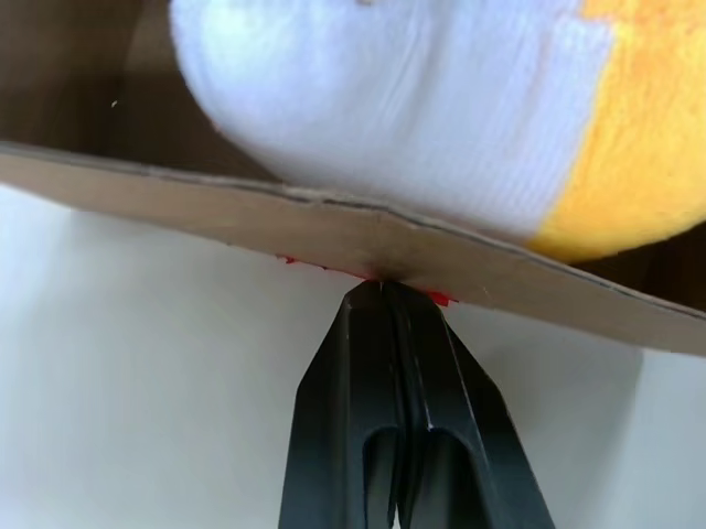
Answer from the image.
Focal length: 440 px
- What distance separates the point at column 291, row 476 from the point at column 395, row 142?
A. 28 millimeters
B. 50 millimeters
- B.
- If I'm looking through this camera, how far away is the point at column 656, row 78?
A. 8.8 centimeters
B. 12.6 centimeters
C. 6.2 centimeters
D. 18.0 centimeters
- C.
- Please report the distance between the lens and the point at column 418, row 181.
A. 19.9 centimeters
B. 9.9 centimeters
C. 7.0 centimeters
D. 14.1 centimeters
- C.
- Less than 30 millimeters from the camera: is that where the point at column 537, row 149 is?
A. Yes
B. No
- B.
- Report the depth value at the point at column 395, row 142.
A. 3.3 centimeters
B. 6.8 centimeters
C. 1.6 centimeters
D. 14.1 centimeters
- B.
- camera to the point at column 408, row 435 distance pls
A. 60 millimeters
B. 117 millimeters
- A.
